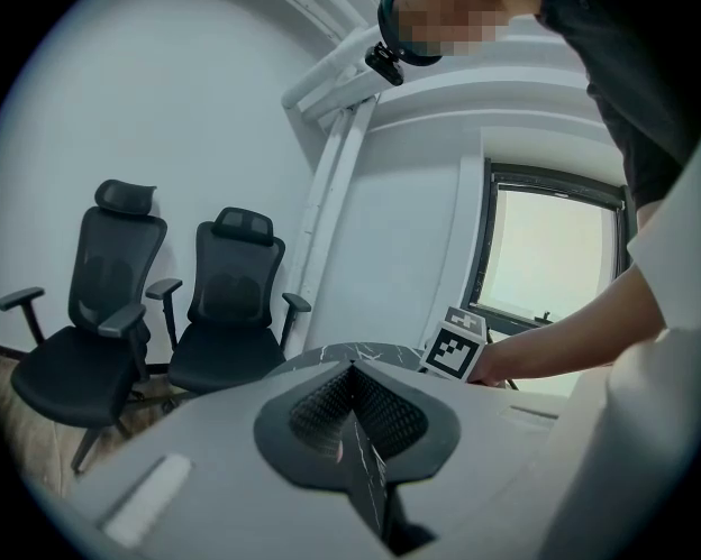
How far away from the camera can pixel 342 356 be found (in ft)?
1.552

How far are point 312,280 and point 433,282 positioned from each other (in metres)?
0.574

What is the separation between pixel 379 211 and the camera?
89.5cm

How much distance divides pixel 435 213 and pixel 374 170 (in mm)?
520

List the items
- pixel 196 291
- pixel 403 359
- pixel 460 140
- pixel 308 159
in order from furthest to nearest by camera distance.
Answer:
pixel 308 159 → pixel 196 291 → pixel 460 140 → pixel 403 359

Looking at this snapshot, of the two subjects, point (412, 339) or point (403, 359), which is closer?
point (403, 359)

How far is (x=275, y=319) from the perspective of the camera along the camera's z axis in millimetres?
1088

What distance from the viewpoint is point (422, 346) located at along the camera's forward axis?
66.5cm

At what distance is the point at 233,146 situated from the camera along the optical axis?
731 millimetres

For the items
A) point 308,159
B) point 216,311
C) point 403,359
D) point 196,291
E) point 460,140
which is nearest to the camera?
point 403,359

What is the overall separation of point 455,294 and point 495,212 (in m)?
0.607

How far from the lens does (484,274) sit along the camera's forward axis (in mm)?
767

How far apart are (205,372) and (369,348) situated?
63.4 centimetres

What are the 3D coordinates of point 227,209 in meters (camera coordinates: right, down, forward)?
(-0.681, -0.391, 0.775)

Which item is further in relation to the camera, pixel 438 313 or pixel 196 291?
pixel 196 291

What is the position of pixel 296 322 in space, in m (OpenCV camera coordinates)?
(-0.297, 0.234, 0.886)

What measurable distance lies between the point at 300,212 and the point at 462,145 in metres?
1.109

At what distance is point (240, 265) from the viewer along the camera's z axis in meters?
0.882

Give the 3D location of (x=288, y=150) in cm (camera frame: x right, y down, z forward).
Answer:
(-44.8, -92.8, 99.7)

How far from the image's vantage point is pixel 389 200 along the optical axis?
858 millimetres

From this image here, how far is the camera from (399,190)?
0.824 m

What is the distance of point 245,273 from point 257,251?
0.147m

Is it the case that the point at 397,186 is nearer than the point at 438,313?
No
